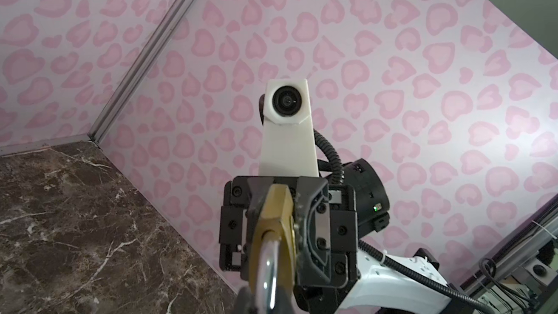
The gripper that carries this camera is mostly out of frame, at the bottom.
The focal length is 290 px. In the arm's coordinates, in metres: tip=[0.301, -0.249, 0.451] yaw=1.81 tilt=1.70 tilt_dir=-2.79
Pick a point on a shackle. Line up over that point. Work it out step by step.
Shackle: pixel (267, 274)
Spot straight below the gripper: (258, 305)
Gap right in the picture ≈ -0.006 m (measured parallel to the ground, though from here the point appears right of the landing spot)
Gap up in the picture ≈ 0.000 m
Picture right, in the arm's axes = (cos(yaw), sin(yaw)) = (cos(1.81), sin(1.81)) = (-0.237, 0.972)
Picture up, in the arm's axes = (-sin(yaw), cos(yaw)) = (-0.972, -0.237)
Move = gap right × picture right + gap up × picture up = -0.006 × (-0.237, 0.972) + 0.000 × (-0.972, -0.237) = (0.001, -0.006) m
Target = tip + move = (0.301, -0.249) + (0.001, -0.006) = (0.302, -0.255) m
Distance to move = √(0.001² + (-0.006)²) = 0.006 m
Lined up already (within 0.02 m)? 0.006 < 0.02, so yes
